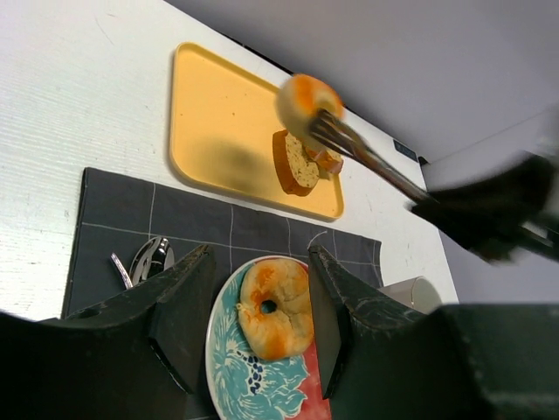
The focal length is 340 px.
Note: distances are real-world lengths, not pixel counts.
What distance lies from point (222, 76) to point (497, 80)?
1.843 feet

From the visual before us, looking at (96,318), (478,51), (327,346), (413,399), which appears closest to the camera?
(413,399)

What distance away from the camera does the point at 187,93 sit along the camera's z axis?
17.76 inches

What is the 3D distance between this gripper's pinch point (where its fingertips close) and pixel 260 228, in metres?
0.30

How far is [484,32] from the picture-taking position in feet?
1.96

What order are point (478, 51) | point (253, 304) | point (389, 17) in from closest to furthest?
point (253, 304) < point (389, 17) < point (478, 51)

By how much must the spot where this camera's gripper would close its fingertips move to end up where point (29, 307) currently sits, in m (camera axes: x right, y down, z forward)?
(-0.185, 0.057, 0.116)

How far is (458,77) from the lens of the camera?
684 millimetres

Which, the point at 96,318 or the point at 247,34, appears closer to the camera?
the point at 96,318

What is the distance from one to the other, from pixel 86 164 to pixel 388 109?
649 mm

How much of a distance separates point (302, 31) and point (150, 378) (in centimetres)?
63.2

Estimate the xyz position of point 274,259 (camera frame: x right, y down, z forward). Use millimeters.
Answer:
(2, 53, 397)

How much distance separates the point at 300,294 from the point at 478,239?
189mm

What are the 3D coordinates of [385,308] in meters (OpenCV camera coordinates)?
(0.026, 0.022, 0.078)

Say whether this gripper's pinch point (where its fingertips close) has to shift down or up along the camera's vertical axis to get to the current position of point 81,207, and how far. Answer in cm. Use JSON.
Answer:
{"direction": "up", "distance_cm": 2.2}

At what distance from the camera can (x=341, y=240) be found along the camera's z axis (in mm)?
553

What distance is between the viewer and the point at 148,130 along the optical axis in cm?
39.4

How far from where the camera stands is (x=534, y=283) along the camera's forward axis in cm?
70.8

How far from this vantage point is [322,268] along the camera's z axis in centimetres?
11.2

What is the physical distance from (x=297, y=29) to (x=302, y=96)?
312mm

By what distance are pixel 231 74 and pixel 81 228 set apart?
0.33m

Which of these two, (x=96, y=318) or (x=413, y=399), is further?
(x=96, y=318)

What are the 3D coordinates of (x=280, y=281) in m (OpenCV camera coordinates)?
(0.009, 0.074, 0.376)

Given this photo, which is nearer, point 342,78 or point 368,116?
point 342,78

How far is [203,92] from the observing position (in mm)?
473

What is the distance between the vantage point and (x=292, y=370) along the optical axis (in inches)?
15.45

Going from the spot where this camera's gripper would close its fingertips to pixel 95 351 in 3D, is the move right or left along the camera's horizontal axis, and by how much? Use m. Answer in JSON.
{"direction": "left", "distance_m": 0.022}
